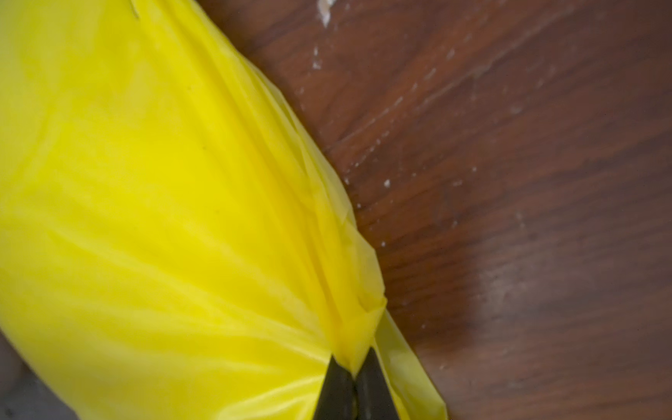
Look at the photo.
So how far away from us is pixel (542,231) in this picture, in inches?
Its depth is about 3.2 in.
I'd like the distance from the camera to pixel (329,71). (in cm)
Looks like 8.7 cm.
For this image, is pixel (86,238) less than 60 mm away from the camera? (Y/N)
N
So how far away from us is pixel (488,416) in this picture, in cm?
I'd say 9.8 cm.
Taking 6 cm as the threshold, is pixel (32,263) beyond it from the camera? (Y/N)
Y
